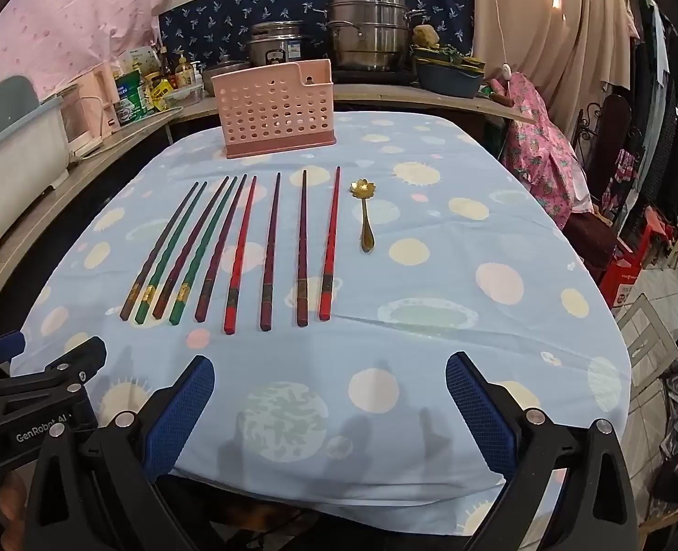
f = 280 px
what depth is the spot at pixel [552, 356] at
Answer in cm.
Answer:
16.1 centimetres
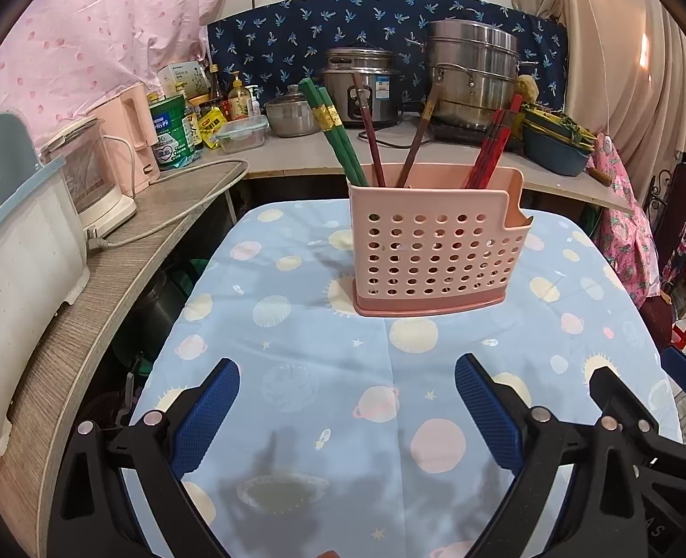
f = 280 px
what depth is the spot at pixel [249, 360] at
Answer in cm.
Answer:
26.5 centimetres
